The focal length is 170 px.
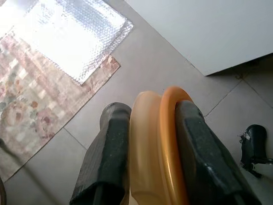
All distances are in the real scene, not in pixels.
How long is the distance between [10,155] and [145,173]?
79.6 centimetres

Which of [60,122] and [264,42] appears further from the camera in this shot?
[60,122]

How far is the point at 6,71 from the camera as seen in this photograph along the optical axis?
2.131 ft

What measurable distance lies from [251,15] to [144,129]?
30.7cm

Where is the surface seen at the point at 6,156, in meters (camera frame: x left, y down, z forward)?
(0.509, 0.216, 0.658)

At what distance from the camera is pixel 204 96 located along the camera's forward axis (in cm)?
63.0

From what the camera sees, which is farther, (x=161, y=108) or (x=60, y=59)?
(x=60, y=59)

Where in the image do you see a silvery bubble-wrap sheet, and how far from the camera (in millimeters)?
(73, 34), 623 millimeters

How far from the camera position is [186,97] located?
0.107 m

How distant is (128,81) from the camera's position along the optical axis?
63.1 centimetres

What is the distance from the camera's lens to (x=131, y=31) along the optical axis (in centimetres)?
61.8

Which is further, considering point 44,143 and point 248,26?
point 44,143

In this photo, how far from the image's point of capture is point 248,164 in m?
0.608

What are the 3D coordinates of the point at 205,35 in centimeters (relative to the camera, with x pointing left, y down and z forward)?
(-16.0, -15.8, 41.7)

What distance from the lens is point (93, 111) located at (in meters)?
0.642

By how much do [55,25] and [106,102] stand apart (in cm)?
33.3

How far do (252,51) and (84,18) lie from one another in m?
0.540

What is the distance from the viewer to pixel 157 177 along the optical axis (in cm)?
6.6

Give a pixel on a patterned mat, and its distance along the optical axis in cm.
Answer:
[30, 94], 64.8 cm
